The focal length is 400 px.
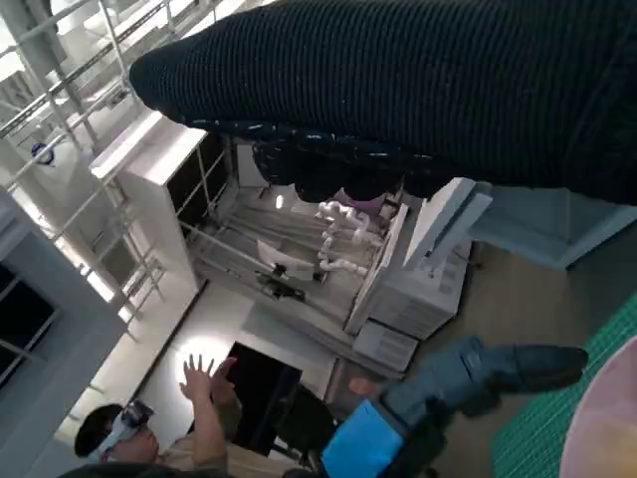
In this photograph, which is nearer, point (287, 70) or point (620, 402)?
point (287, 70)

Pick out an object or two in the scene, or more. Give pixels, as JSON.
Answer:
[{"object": "person", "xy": [149, 439]}]

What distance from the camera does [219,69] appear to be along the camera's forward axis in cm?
8.6

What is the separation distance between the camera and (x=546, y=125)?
71mm

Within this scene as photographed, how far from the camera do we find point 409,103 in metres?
0.079

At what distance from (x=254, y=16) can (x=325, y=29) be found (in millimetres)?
18

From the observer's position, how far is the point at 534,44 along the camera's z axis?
0.068 m

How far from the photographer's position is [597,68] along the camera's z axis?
0.064 meters

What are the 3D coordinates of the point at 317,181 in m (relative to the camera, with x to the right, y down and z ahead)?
(0.000, -0.018, 0.128)

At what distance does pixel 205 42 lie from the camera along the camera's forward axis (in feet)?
0.288

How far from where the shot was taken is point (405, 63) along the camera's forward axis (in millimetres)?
77

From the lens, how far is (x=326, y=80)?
0.266ft

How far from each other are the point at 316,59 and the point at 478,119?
3.4 centimetres

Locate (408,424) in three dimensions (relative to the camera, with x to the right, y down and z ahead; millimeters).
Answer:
(50, 102, 218)

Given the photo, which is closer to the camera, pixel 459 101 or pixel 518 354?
pixel 459 101

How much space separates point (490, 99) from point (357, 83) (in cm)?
2.5

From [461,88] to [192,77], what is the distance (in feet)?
0.185
